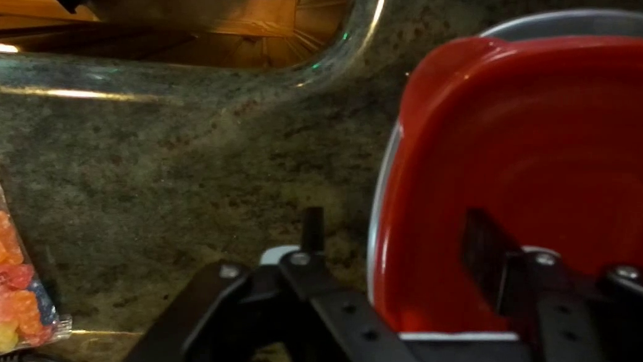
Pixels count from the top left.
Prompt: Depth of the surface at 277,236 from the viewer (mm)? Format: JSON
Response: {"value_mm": 268}

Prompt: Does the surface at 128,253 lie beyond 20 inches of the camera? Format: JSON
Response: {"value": false}

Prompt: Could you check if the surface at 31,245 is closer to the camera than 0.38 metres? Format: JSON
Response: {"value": true}

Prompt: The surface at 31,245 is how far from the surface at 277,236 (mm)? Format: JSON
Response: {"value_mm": 140}

